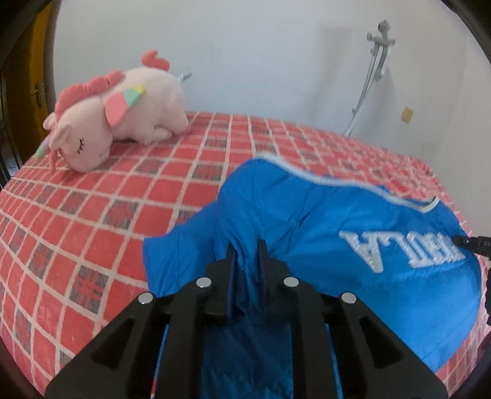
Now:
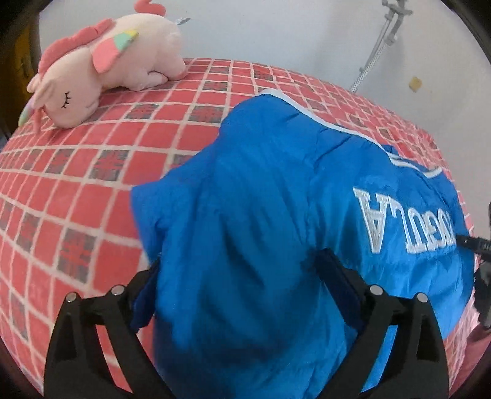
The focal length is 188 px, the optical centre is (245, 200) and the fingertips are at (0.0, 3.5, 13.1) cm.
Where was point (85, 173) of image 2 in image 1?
[98, 218]
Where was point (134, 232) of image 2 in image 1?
[143, 276]
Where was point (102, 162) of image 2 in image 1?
[114, 211]
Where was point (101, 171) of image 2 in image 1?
[113, 219]
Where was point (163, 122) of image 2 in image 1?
[169, 179]
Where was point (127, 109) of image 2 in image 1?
[136, 162]
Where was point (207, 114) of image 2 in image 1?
[208, 172]
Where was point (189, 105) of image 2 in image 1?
[192, 163]
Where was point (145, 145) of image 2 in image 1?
[153, 199]
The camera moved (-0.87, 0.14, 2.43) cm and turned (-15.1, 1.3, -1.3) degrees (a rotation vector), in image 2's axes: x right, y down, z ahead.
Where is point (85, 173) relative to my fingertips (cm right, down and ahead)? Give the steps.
Match in image 1: (98, 218)
Lens distortion: too large to triangulate
Depth: about 15.2 cm
Right of the camera: about -17.9 cm
Down from the camera: about -3.1 cm
From the fingertips = (right, down, depth) - fingertips = (-17.9, -3.1, 15.2) - (0.0, 3.5, 13.1) = (-17.9, -6.6, 2.1) cm
If I closed now, would that point be between the fingertips? no
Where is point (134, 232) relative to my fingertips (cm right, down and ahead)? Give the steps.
Match in image 1: (143, 276)
Lens distortion: too large to triangulate
Depth: about 13.6 cm
Right of the camera: about -9.3 cm
Down from the camera: about 2.6 cm
From the fingertips = (right, down, depth) - fingertips = (-9.3, 2.6, 13.6) - (0.0, 3.5, 13.1) = (-9.3, -0.9, 0.5) cm
If I closed now, would that point be between the fingertips? no
